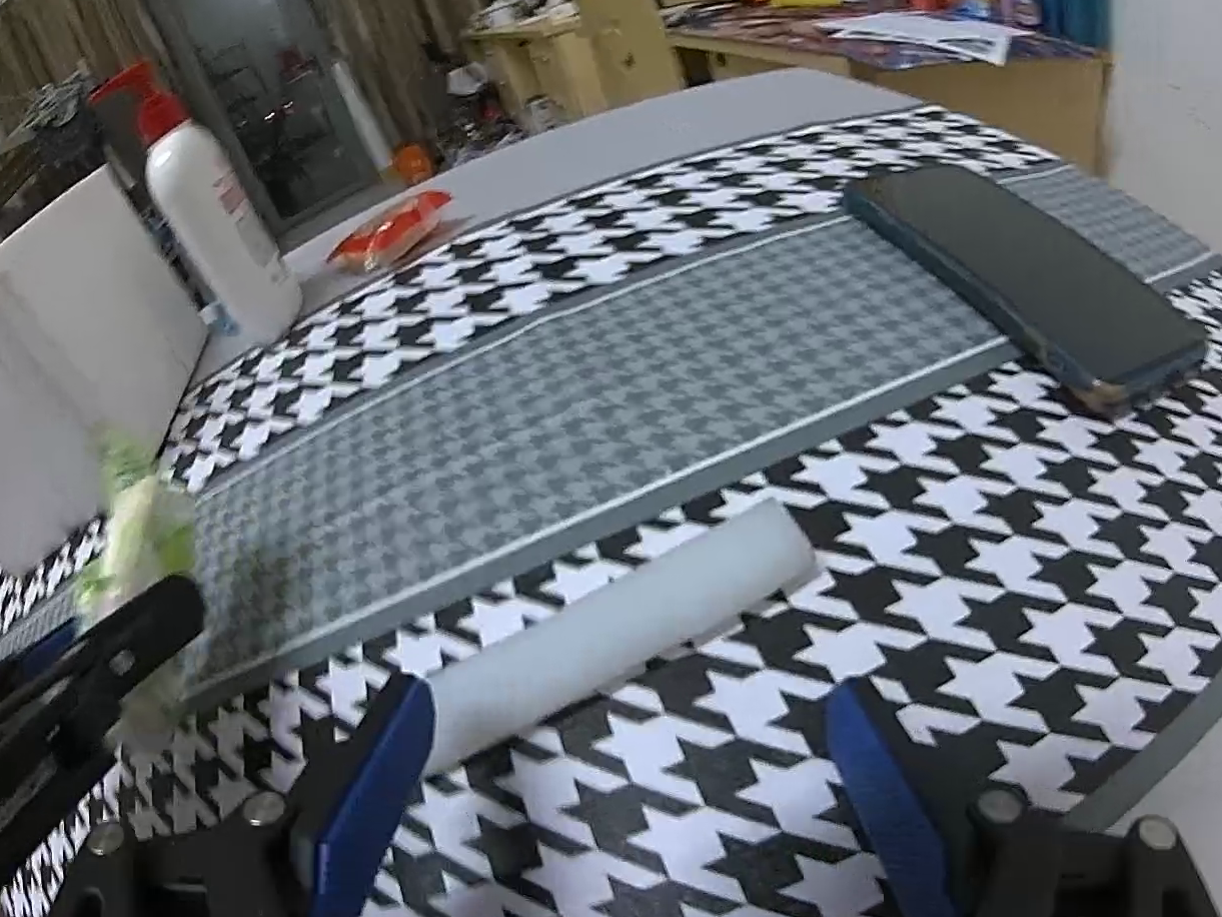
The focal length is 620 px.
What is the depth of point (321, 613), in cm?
17.3
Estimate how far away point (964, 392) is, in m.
0.17
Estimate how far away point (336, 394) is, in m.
0.25
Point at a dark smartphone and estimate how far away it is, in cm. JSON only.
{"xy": [1075, 308], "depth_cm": 15.8}
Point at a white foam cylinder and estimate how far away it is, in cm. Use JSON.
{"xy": [680, 598], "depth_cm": 13.5}
